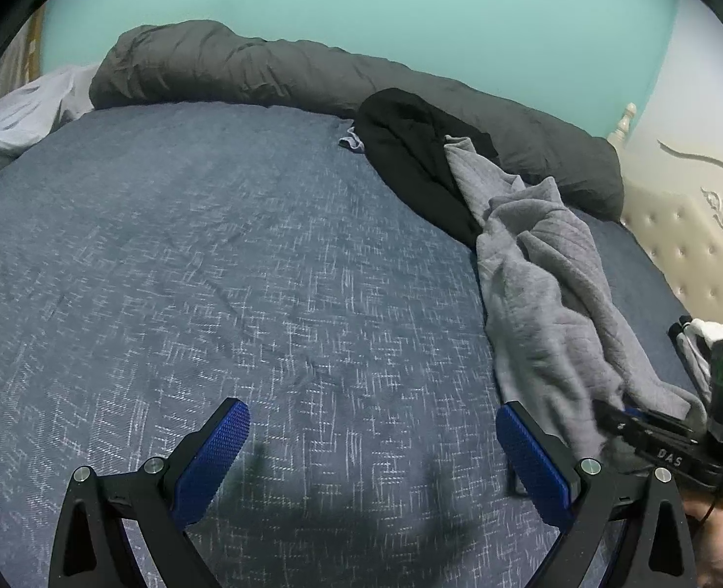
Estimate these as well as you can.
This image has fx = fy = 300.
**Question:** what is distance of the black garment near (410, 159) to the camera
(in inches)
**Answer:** 19.8 inches.

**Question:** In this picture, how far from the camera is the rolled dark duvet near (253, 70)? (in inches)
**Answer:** 21.1 inches.

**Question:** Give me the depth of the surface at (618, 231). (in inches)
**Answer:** 32.0 inches.

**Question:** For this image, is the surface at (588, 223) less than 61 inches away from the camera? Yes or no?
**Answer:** Yes.

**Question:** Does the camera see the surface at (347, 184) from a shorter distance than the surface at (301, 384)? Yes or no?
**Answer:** No.

